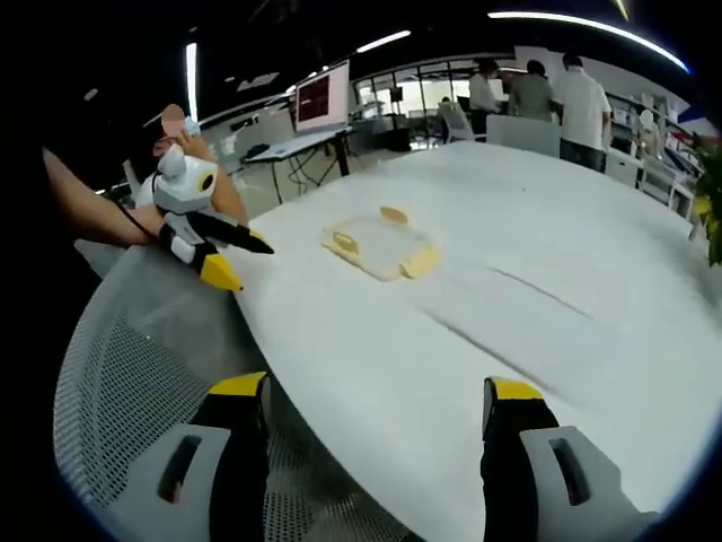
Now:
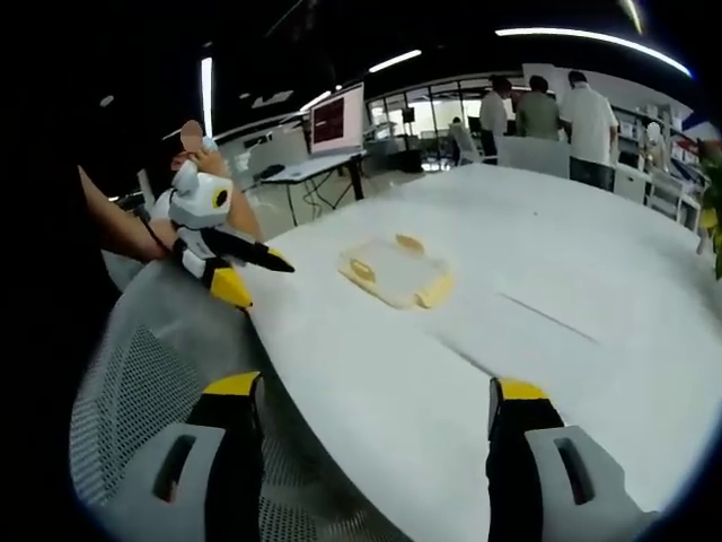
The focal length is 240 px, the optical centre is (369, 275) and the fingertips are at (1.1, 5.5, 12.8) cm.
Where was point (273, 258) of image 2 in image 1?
[254, 240]
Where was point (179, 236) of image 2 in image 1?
[166, 222]
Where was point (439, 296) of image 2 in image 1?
[424, 267]
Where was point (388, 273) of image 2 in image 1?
[372, 246]
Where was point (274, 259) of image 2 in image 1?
[255, 241]
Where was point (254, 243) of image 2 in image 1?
[236, 225]
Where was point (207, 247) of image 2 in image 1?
[194, 232]
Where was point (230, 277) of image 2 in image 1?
[220, 262]
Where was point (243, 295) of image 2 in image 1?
[232, 279]
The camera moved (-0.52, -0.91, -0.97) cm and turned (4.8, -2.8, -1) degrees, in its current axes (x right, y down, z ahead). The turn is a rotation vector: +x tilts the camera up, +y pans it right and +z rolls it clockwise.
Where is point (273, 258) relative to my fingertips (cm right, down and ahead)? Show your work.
In image 1: (254, 240)
Lens distortion: small
Corrected for the turn = (254, 240) rotated by (-4.8, 2.8, 1) degrees = (269, 259)
Shift in x = 269 − 273 = -4 px, too small to triangulate
Estimated depth ≈ 31.1 cm
Right of the camera ≈ -13.2 cm
Down from the camera ≈ -2.4 cm
Offset = (right, down, depth) − fingertips = (-13.2, -2.4, 31.1) − (1.1, 5.5, 12.8) = (-14.3, -7.9, 18.3) cm
Would the fingertips close on that exact spot? no
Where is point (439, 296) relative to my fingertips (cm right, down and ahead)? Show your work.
In image 1: (424, 267)
Lens distortion: small
Corrected for the turn = (424, 267) rotated by (-4.8, 2.8, 1) degrees = (437, 288)
Shift in y = 288 − 296 = -8 px, too small to triangulate
Estimated depth ≈ 30.0 cm
Right of the camera ≈ 9.0 cm
Down from the camera ≈ 2.8 cm
Offset = (right, down, depth) − fingertips = (9.0, 2.8, 30.0) − (1.1, 5.5, 12.8) = (7.9, -2.7, 17.2) cm
Would the fingertips close on that exact spot? no
